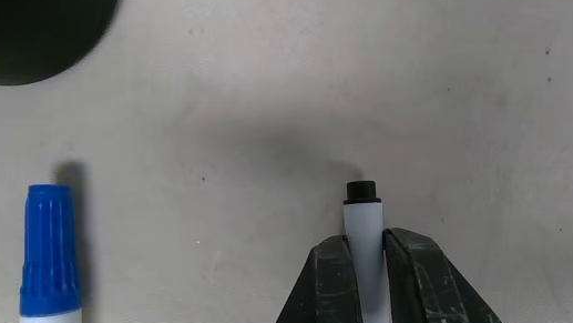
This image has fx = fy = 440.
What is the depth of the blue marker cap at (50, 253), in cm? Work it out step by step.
Actual size ≈ 3.3 cm
Edge pixels: (50, 184), (50, 314)
Size in the image = 314 - 184 = 130 px
Depth = focal length × actual size / size in the image = 440 × 3.3 / 130 = 11.2 cm
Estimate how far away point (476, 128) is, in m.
0.111
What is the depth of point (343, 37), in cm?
11.4
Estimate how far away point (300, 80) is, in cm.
11.5
